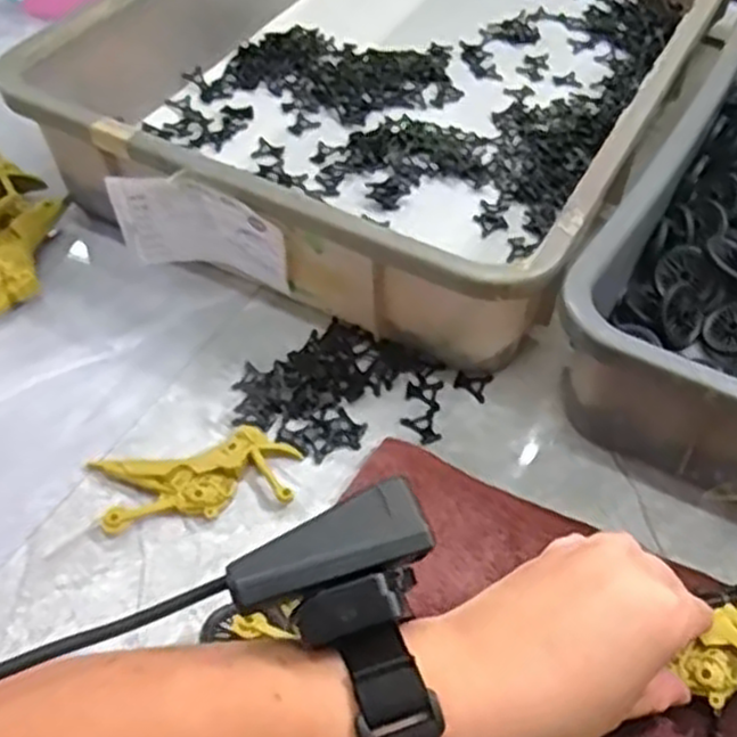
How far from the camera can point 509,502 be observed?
44.6 cm

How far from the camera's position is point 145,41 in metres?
0.619

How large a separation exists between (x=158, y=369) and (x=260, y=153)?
19.7 cm

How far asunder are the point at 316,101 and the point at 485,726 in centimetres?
50.4

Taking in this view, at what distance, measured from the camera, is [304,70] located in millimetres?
691

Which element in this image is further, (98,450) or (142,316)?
(142,316)

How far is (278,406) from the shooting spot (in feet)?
1.591

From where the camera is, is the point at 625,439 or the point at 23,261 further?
the point at 23,261

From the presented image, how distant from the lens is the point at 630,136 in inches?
19.44

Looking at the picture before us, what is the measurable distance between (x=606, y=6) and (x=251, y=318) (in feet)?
1.556

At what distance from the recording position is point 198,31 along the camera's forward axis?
2.156ft

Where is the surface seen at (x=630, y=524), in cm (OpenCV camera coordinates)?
(13.6, 8.1, 43.5)

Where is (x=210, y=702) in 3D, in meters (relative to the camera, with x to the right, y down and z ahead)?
(-0.049, 0.104, 0.274)

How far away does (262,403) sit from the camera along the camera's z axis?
0.488 meters

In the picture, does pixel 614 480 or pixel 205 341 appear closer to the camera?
pixel 614 480

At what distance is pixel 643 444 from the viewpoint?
1.443 ft

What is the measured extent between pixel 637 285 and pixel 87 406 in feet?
1.107

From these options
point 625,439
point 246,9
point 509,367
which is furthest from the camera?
point 246,9

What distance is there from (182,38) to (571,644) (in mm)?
531

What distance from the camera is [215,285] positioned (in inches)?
21.67

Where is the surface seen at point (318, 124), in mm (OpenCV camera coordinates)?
(-37, -183, 649)

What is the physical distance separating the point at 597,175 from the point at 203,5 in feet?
1.135

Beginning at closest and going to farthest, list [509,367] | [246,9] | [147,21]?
[509,367] < [147,21] < [246,9]
